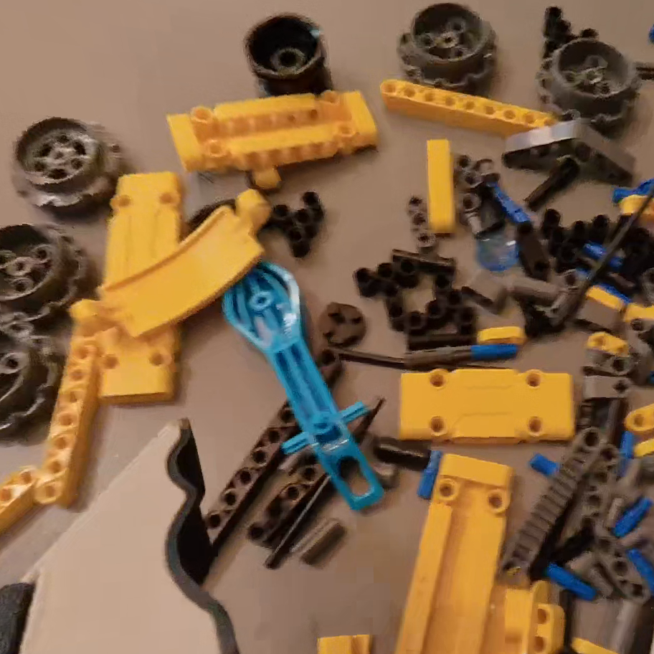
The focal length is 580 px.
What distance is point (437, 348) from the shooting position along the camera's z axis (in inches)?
7.79

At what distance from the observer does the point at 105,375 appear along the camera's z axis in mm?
214

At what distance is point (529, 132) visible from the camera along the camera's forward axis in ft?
0.750

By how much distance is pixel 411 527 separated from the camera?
0.175 meters

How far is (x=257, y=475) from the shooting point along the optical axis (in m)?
0.186

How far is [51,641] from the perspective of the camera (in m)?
0.075

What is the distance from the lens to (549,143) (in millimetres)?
221

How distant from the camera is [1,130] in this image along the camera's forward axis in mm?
285

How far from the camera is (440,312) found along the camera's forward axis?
20.6 centimetres
